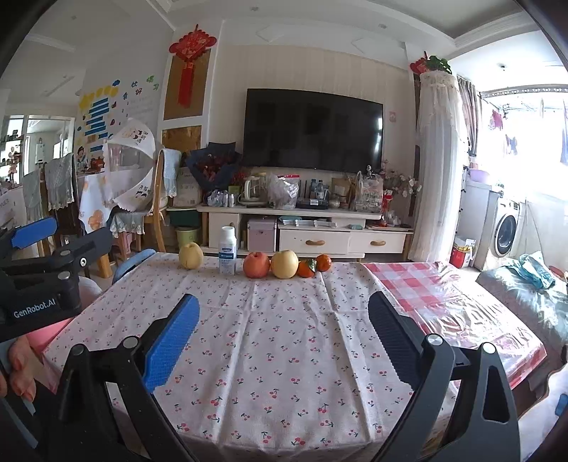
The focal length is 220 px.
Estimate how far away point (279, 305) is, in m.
0.489
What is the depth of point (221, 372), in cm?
28.6
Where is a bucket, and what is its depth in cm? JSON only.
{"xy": [186, 235], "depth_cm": 168.2}
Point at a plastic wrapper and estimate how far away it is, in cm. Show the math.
Location: (284, 186)
Opposite edges: (282, 209), (284, 175)
Span in the image = sqrt((284 - 282)**2 + (209 - 175)**2) = 34 px
True span ~ 25.3 cm
Distance from the camera = focal length * true span / span in the image = 220 * 25.3 / 34 = 163.7 cm
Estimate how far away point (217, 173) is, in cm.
156.0
